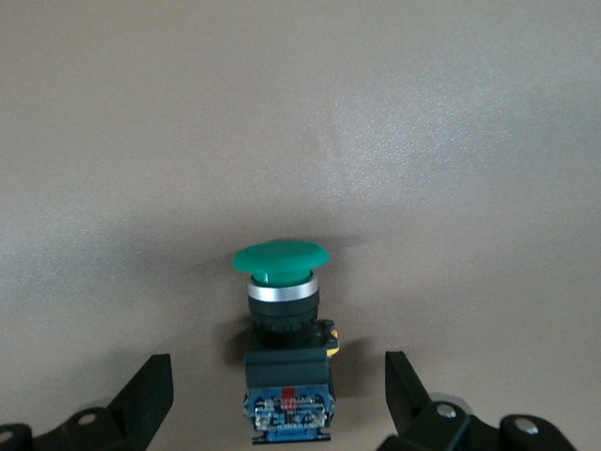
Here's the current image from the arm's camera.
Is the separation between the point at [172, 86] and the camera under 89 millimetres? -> No
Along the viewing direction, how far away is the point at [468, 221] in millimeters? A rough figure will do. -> About 167 millimetres
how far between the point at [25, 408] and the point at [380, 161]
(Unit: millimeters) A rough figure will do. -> About 207 millimetres
